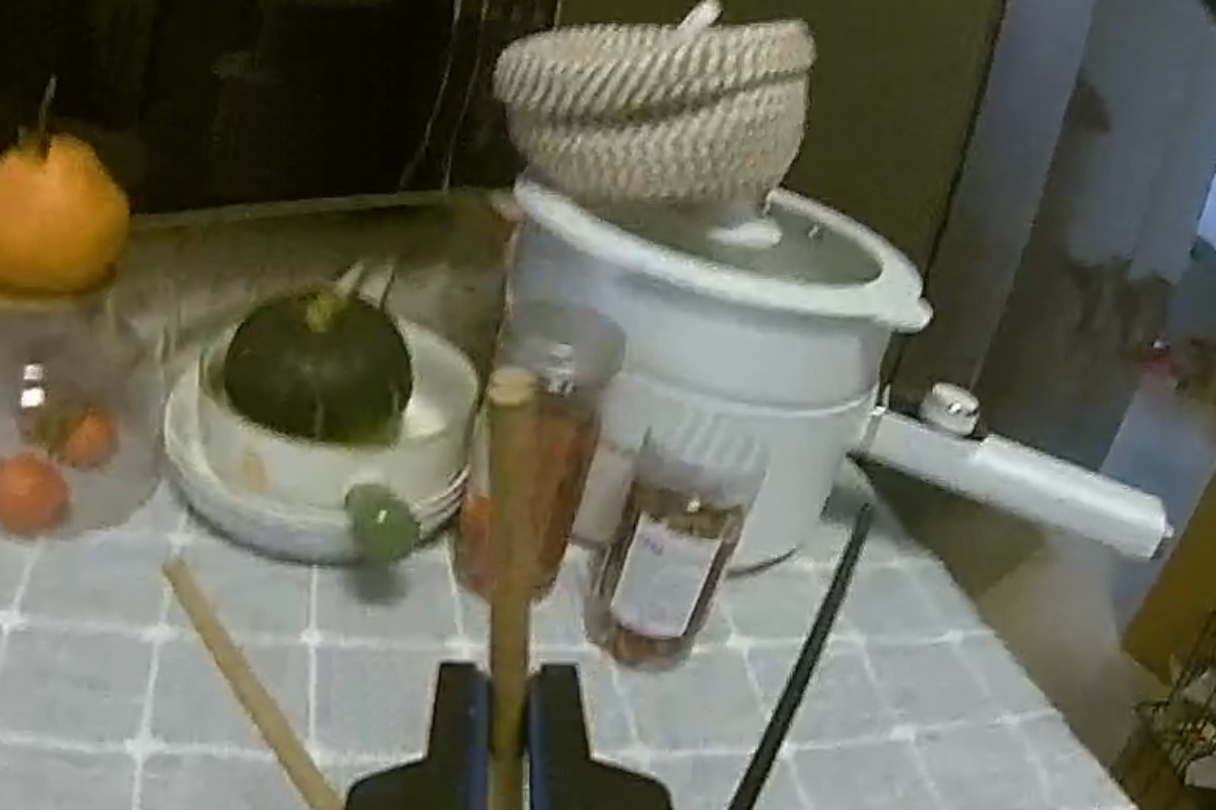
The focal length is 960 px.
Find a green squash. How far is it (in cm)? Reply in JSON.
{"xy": [316, 365], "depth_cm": 46.8}
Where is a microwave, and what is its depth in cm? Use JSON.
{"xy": [265, 5], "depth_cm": 49.8}
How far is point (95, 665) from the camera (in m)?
0.389
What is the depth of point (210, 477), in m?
0.460
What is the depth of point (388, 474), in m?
0.453
